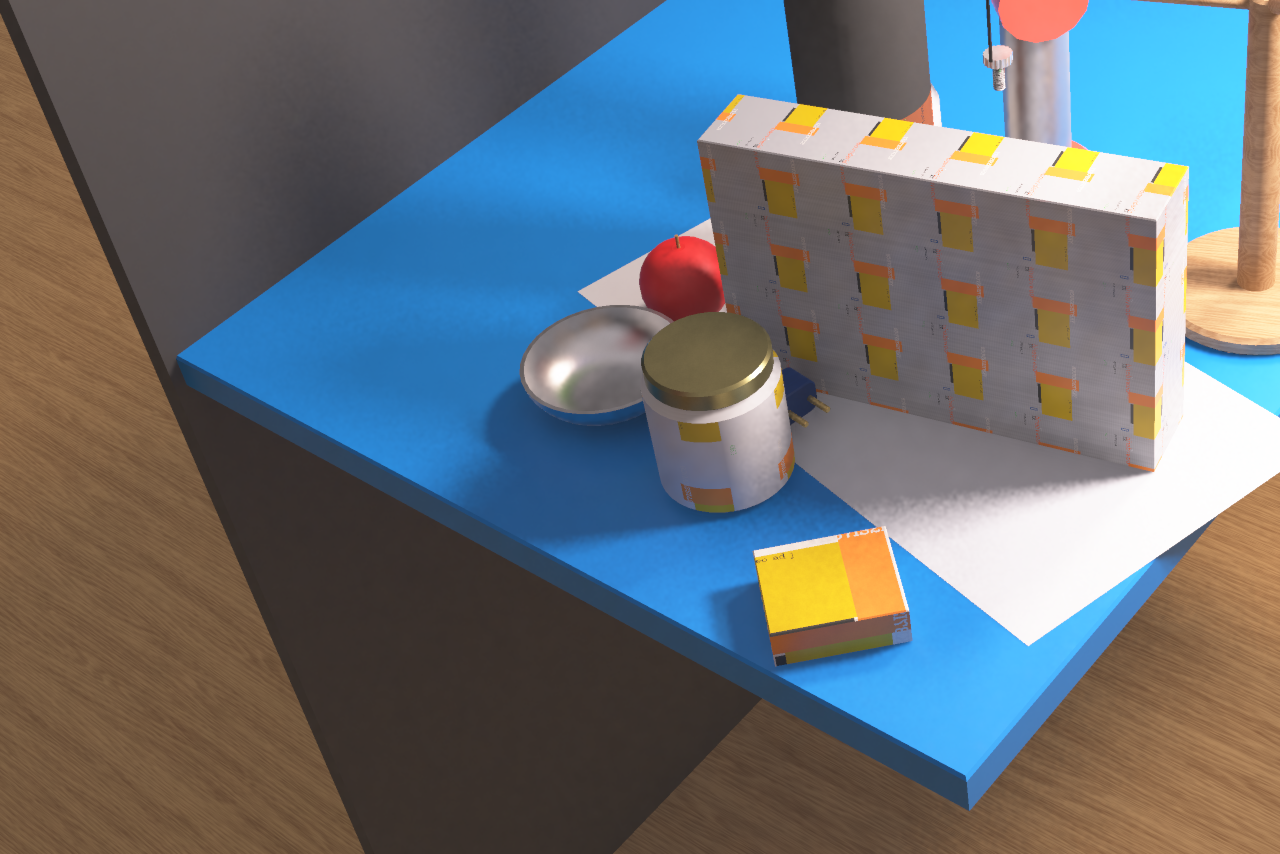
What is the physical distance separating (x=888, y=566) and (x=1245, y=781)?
1139 mm

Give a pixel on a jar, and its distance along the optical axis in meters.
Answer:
(717, 412), 1.158 meters

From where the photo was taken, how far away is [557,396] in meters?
1.319

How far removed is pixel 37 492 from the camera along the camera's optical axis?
2.815m

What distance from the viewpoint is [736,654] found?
1.126 meters

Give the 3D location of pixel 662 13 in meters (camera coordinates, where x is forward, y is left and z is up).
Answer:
(1.705, -0.020, 0.366)

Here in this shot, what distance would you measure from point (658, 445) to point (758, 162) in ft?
0.607

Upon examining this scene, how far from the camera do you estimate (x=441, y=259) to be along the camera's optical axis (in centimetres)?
147.8

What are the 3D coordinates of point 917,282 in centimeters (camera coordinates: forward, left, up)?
(117.5, -16.9, 8.8)

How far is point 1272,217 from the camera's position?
1230 millimetres

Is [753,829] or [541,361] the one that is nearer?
[541,361]

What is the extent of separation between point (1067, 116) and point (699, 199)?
0.291 m

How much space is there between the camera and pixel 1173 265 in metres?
1.106

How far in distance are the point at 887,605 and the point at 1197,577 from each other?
1334 mm

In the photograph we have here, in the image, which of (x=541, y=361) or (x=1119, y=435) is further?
(x=541, y=361)

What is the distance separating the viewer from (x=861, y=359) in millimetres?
1244

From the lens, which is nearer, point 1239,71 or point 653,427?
point 653,427

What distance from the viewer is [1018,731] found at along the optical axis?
106.2 cm

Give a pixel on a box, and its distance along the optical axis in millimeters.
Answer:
(958,272), 1153 millimeters
